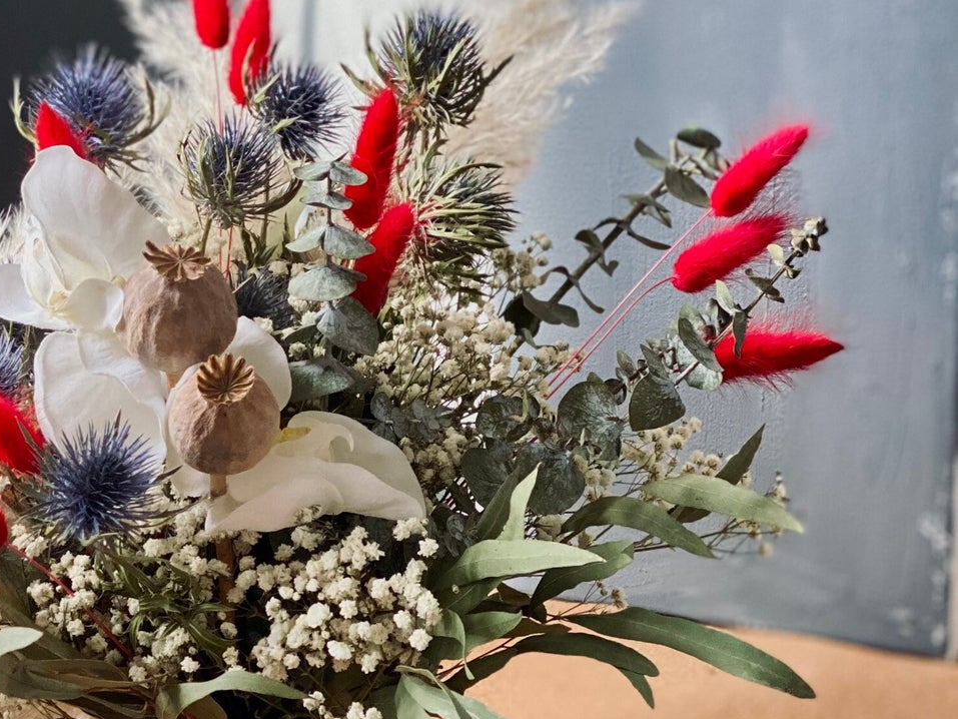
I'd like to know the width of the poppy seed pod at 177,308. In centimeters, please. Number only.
3.3

